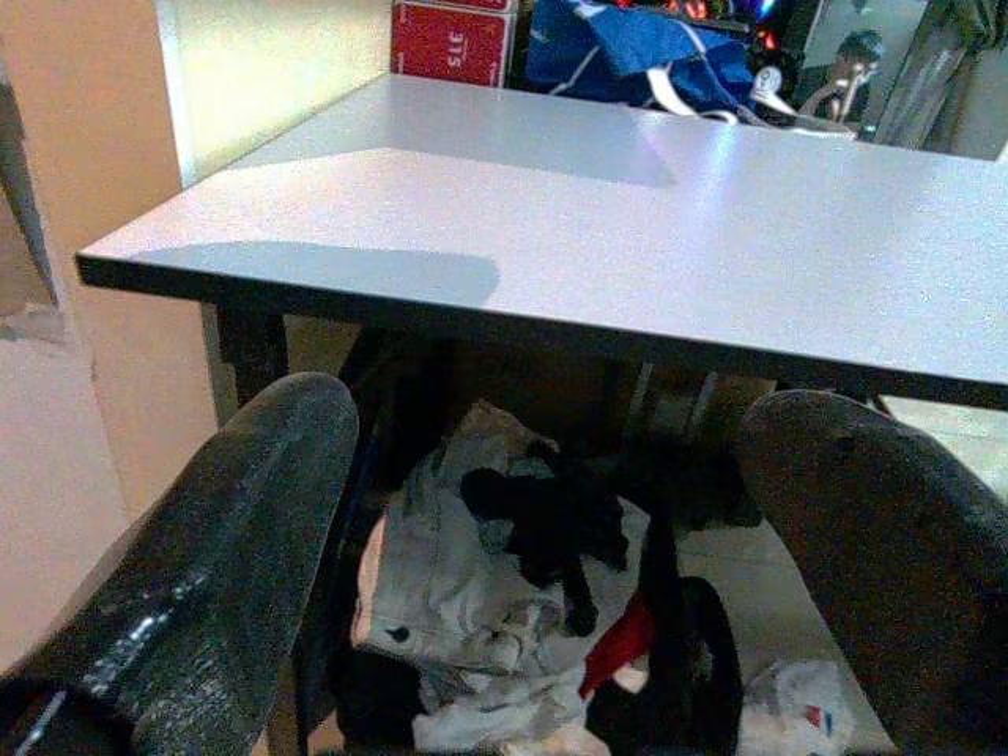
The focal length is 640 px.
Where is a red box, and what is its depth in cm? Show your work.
Pixel: (438, 40)
Endpoints: (392, 36), (510, 51)
Apparent span = sqrt((510 - 392)^2 + (51 - 36)^2) = 119 px
Actual span ≈ 15.5 cm
Distance = focal length * actual span / apparent span = 640 * 15.5 / 119 = 83.4 cm
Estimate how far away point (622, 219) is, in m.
0.42
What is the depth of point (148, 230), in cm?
31.2
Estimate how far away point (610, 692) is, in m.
0.66
